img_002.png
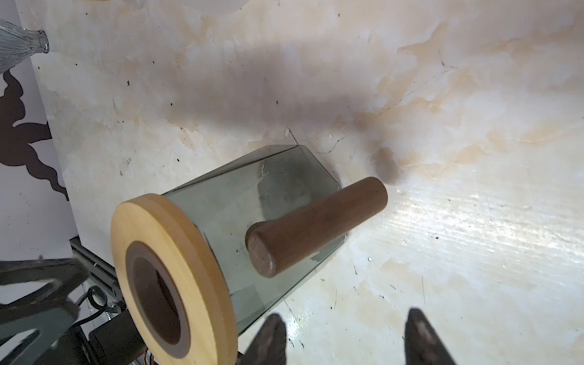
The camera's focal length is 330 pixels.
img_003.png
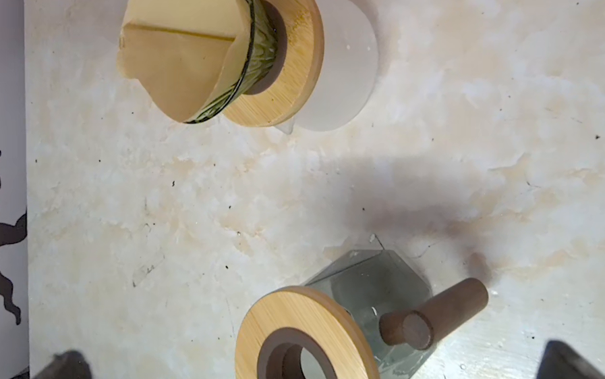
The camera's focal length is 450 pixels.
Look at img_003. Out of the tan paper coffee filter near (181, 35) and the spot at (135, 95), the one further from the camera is the spot at (135, 95).
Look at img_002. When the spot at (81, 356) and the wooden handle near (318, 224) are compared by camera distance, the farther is the spot at (81, 356).
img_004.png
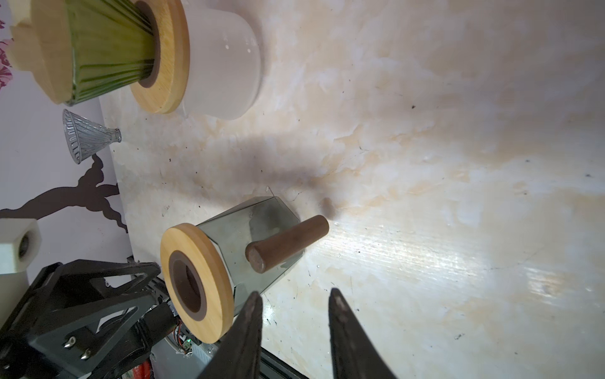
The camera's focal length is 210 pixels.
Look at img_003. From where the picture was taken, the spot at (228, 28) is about 28.7 cm away.
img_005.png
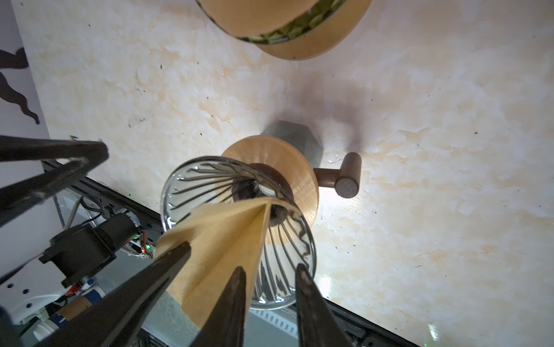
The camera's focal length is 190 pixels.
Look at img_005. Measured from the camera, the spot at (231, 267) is 11.7 cm away.
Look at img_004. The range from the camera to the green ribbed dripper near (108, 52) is 13.3 cm.
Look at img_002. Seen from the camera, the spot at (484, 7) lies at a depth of 13.1 cm.
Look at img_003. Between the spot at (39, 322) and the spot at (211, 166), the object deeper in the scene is the spot at (39, 322).
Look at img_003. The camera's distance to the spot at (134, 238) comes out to 55.2 cm.
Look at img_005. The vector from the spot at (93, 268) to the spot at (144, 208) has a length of 12.6 cm.
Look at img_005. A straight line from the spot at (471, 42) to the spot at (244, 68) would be 22.6 cm long.
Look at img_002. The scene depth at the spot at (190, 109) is 32.2 cm.
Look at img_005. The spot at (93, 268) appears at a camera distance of 32.6 cm.
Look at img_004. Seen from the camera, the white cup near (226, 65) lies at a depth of 19.1 cm.
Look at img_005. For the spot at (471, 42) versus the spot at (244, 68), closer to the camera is the spot at (471, 42).
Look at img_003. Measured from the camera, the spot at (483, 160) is 31.0 cm away.
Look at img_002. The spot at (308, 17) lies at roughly 19.9 cm from the camera.
